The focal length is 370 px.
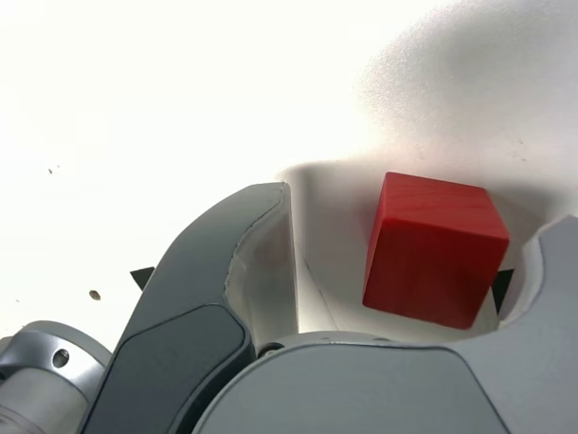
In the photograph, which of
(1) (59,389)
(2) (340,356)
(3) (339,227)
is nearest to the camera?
(2) (340,356)

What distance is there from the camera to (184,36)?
14.9cm

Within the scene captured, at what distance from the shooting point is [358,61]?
13.8 cm

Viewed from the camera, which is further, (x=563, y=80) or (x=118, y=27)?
(x=118, y=27)

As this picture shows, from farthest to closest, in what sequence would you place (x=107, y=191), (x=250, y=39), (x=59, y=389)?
1. (x=59, y=389)
2. (x=107, y=191)
3. (x=250, y=39)

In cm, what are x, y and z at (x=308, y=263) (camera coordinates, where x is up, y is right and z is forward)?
(-2.4, 1.0, 18.8)

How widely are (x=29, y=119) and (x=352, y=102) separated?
0.17 metres

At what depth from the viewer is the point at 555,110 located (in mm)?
130

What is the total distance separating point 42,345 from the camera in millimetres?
262

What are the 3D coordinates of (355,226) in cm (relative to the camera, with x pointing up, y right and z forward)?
(-0.5, 3.1, 17.1)

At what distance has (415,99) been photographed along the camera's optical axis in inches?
5.49

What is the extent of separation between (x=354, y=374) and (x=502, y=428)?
2.0cm

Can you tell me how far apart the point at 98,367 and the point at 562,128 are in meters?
0.31

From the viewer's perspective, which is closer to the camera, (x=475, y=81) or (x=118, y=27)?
(x=475, y=81)

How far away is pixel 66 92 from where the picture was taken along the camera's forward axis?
0.18 m

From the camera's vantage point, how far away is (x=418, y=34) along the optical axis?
5.10 inches

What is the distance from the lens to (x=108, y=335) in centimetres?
26.2

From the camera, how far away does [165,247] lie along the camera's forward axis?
20.7cm

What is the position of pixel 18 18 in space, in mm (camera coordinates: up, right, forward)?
(89, -121, 164)

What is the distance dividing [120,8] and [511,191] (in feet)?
0.57

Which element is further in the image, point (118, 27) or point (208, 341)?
point (118, 27)

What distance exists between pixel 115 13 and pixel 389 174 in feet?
0.43

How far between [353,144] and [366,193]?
2.3 cm
